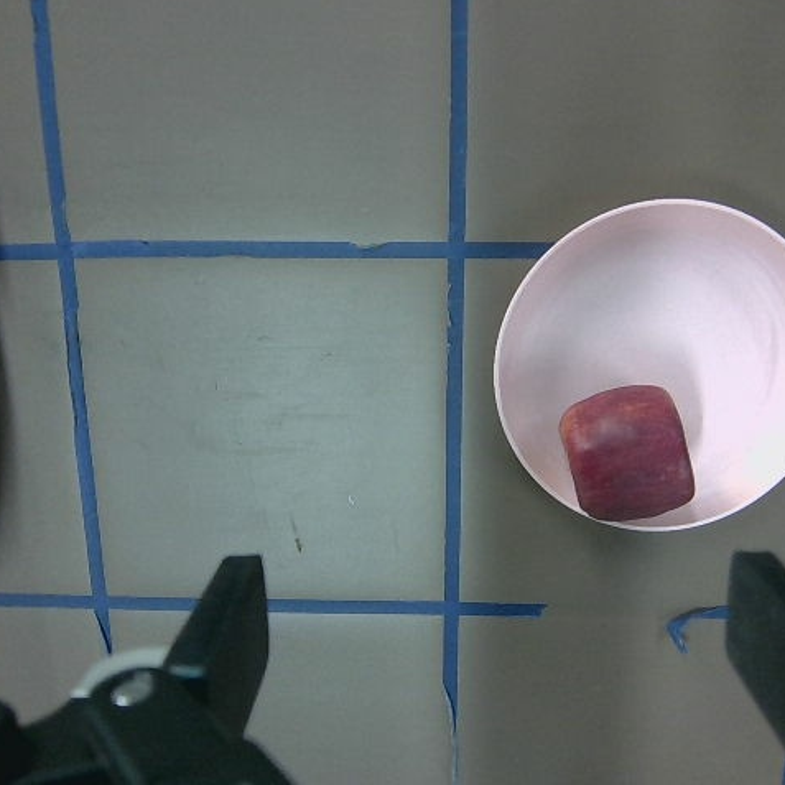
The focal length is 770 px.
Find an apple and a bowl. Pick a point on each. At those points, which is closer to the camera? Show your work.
Apple: at (621, 435), depth: about 40.8 cm
Bowl: at (680, 295), depth: about 45.9 cm
Compare the depths: 40.8 < 45.9
Closer to the camera: apple
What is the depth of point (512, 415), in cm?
45.9
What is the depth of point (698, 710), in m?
0.53
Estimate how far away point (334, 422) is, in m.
0.49
